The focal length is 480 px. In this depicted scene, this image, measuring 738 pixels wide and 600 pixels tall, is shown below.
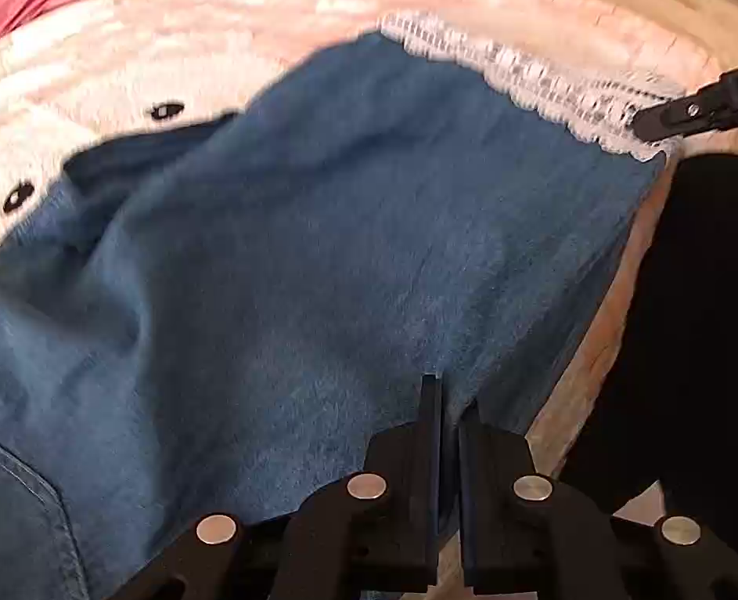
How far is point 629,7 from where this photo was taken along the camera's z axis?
45.8 cm

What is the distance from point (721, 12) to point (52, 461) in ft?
3.10

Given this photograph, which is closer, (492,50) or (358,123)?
(358,123)

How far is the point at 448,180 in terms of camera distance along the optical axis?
0.20 m

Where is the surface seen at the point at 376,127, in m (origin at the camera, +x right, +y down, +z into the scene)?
(0.002, -0.081, 0.218)

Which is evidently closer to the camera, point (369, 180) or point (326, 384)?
point (326, 384)

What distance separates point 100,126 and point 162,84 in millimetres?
61

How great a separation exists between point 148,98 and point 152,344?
0.24 metres

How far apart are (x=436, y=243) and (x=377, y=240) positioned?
22 millimetres

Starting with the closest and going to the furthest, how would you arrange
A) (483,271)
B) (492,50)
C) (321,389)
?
(321,389) → (483,271) → (492,50)

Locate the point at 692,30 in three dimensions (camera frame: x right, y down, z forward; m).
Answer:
(0.387, -0.334, 0.424)

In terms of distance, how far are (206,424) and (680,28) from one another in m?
0.62

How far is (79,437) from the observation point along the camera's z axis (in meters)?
0.13

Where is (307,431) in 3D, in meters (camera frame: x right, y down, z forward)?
(-0.018, 0.037, 0.132)

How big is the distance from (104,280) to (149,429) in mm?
74

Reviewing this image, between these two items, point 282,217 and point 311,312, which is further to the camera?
point 282,217

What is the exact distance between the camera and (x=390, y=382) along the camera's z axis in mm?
141

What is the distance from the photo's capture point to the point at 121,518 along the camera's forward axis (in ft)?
0.38

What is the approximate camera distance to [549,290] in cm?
15.9

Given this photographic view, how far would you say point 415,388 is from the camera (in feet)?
0.46

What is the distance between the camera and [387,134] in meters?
0.22

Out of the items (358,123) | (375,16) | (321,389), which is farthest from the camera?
(375,16)

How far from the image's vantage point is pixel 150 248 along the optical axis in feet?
0.56
